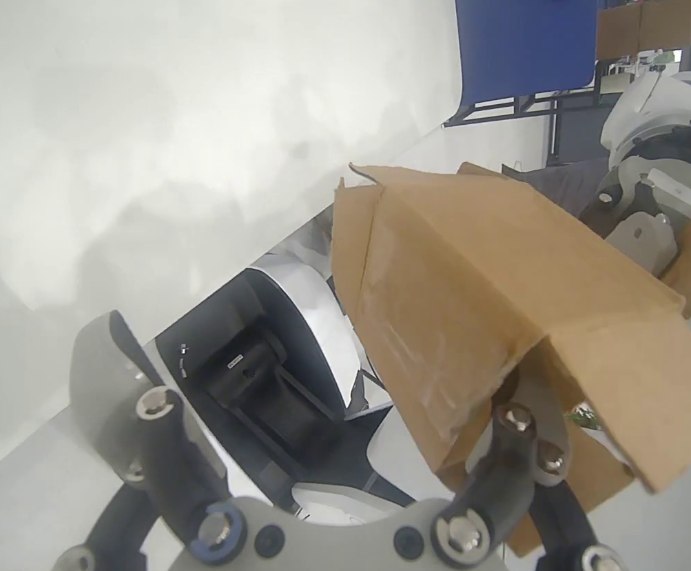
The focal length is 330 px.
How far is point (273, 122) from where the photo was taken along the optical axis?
0.290m

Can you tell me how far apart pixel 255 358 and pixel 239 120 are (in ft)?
1.916

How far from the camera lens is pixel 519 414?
85mm

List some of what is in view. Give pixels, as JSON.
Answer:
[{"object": "carton", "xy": [500, 294]}]

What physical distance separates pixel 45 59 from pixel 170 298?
15.1 centimetres

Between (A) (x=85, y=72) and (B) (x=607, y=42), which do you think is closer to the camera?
(A) (x=85, y=72)

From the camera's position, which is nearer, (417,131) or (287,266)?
(417,131)

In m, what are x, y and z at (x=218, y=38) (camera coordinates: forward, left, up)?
(0.243, 0.092, 0.178)

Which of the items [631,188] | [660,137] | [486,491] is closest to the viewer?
[486,491]

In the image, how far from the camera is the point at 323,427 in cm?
72.3

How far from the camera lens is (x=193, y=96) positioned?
0.234 metres

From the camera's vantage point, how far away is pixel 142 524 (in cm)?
7.2

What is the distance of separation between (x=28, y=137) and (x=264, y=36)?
19.1 cm

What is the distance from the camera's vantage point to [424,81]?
0.481 metres

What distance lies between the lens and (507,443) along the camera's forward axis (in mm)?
77

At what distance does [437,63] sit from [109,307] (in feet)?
1.757

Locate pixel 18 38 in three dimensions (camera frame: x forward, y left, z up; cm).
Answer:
(15.7, 16.7, 12.7)

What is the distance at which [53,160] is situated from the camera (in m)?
0.177
